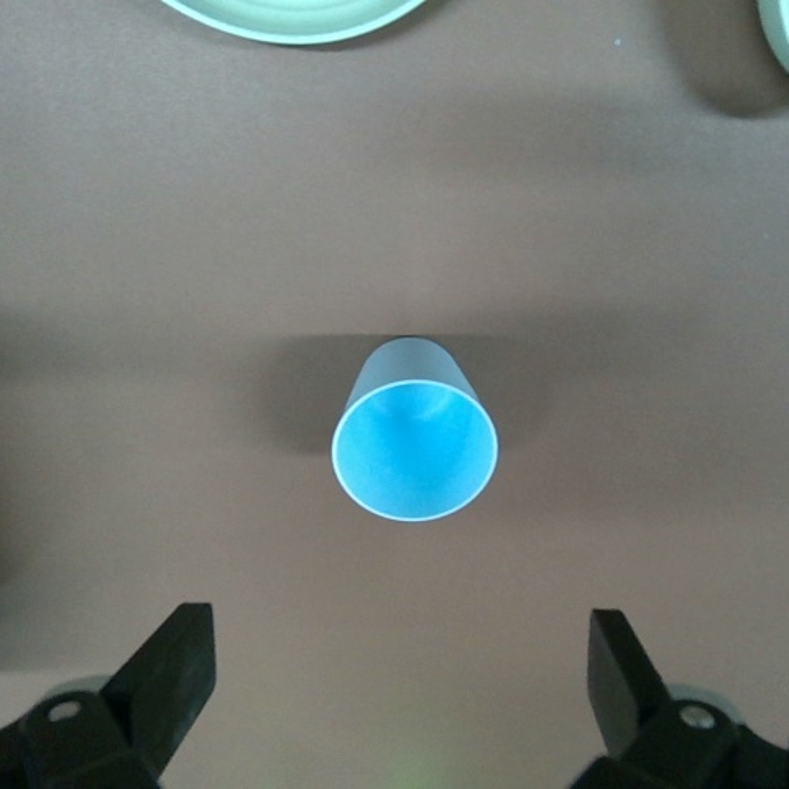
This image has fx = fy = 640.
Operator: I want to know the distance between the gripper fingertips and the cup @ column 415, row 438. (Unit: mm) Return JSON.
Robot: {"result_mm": 212}
